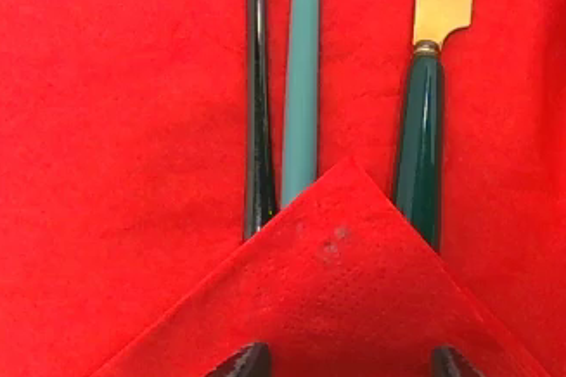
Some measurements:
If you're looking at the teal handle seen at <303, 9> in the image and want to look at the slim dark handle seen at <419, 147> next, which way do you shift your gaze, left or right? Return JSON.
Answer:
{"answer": "right"}
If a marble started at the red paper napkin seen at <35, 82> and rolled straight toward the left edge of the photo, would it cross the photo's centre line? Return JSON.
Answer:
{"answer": "no"}
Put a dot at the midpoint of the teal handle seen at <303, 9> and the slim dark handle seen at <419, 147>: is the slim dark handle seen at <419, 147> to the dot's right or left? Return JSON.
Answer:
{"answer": "right"}
